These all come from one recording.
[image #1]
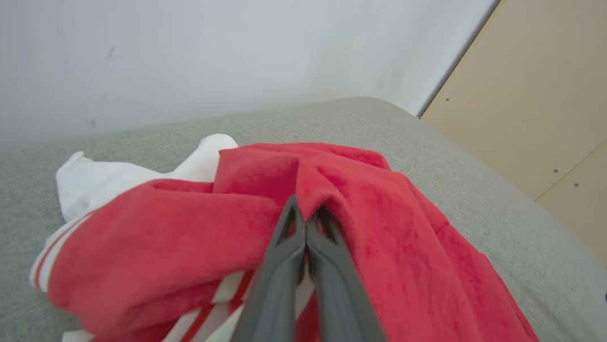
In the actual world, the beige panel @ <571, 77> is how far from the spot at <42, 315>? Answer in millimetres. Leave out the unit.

1276

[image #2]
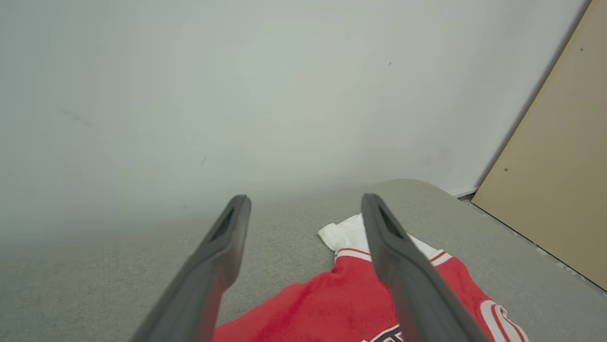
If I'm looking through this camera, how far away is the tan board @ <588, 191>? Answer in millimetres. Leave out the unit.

889

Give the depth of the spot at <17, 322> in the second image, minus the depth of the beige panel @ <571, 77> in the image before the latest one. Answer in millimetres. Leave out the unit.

-677

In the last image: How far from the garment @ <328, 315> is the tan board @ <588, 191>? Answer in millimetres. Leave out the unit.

1136

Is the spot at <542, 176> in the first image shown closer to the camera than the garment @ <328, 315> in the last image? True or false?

false

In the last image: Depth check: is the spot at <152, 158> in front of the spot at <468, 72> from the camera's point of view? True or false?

true

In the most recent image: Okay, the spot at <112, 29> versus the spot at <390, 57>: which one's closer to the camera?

spot at <112, 29>

